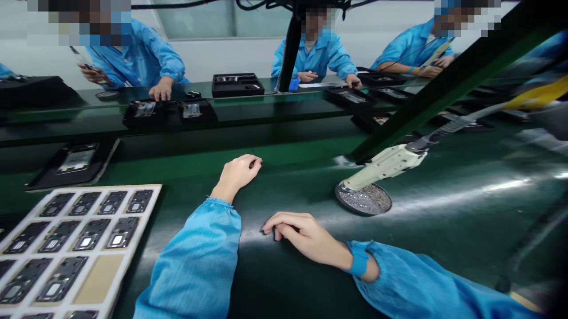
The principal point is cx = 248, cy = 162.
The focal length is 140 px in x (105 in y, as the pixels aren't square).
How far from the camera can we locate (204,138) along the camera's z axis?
0.543 metres

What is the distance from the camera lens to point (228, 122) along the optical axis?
2.065ft

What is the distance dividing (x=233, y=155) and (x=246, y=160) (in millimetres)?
123

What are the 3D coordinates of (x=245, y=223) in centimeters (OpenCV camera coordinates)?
(-0.7, 17.7, 31.1)

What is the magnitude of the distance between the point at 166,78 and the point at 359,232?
1103 millimetres

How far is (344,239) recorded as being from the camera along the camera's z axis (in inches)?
11.16

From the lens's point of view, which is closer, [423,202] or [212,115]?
[423,202]

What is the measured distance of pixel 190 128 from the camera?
592mm

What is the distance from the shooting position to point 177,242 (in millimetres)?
233

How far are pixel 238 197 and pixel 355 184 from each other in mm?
253

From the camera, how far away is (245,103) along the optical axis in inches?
33.45

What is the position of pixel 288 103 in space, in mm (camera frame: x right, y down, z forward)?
(224, -446, 826)

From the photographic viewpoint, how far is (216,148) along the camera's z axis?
1.653 ft

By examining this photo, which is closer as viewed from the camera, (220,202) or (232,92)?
(220,202)

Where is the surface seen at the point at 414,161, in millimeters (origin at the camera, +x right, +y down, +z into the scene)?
(214, 0, 185)

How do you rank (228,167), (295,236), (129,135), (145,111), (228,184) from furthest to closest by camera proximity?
(145,111), (129,135), (228,167), (228,184), (295,236)

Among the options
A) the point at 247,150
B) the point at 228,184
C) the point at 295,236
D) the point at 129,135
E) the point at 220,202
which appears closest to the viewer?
the point at 295,236

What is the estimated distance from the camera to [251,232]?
29.8 cm

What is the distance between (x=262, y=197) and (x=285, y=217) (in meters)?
0.106

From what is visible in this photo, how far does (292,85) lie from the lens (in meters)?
0.823

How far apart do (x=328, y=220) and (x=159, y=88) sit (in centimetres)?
96.0

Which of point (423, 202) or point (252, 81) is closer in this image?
point (423, 202)

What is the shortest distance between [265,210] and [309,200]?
0.376 ft
